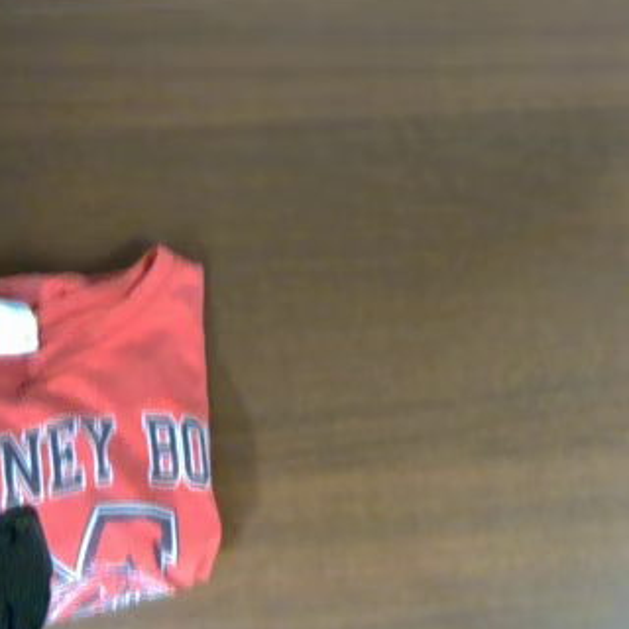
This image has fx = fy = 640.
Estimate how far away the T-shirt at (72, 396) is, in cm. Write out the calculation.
True size: about 21.9 cm
Edges: (49, 273), (113, 609)
Size in pixels = sqrt((113 - 49)^2 + (609 - 273)^2) = 342 px
Distance from the camera = focal length * true size / size in pixels = 640 * 21.9 / 342 = 41.0 cm
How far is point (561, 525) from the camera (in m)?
0.45
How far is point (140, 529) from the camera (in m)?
0.38
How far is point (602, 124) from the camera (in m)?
0.53
